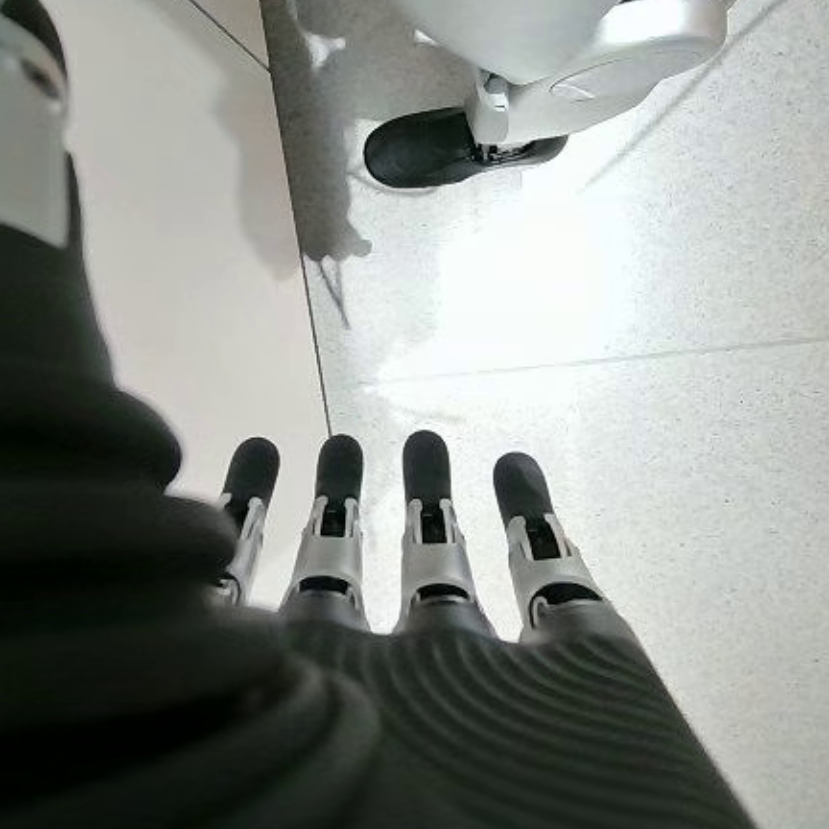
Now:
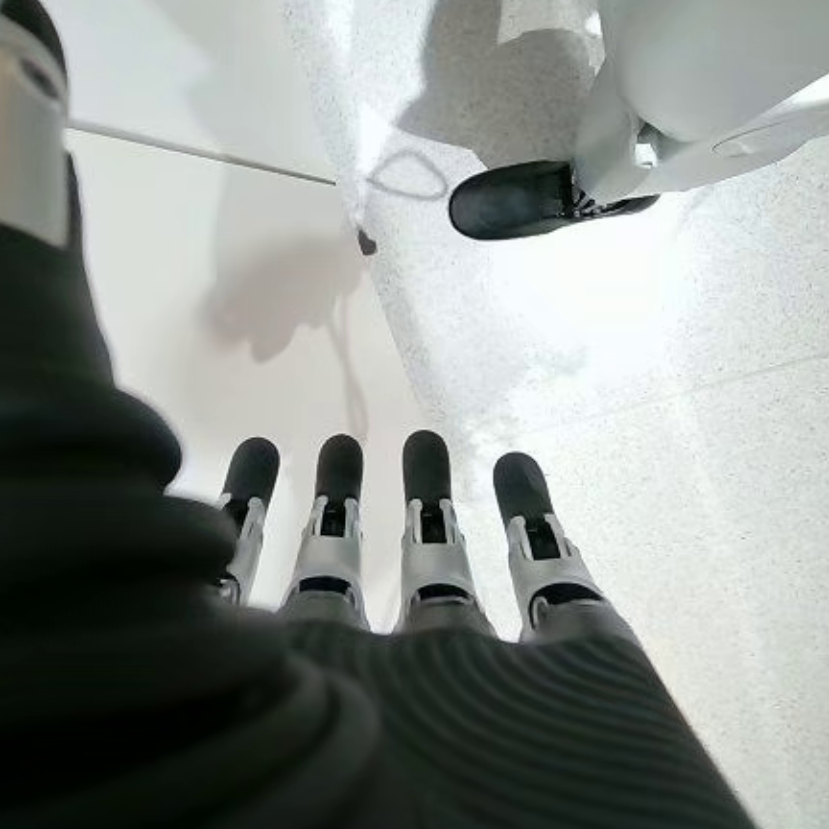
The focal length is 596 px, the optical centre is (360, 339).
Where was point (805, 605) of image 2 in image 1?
[641, 589]
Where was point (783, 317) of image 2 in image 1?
[673, 308]
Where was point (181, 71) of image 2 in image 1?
out of view
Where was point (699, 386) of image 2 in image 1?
[584, 361]
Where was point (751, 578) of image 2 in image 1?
[597, 555]
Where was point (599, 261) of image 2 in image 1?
[516, 220]
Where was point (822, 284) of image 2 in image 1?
[713, 283]
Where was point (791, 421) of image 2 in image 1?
[661, 409]
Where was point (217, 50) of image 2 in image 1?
out of view
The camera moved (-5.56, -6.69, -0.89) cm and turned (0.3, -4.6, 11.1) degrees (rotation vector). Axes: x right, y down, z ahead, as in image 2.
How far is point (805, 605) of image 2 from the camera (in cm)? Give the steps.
Match in image 1: (641, 589)
Lens distortion: too large to triangulate
Depth by eye ≈ 59.8 cm
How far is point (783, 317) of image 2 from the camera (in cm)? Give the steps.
Match in image 1: (673, 308)
Lens distortion: too large to triangulate
Depth by eye ≈ 55.4 cm
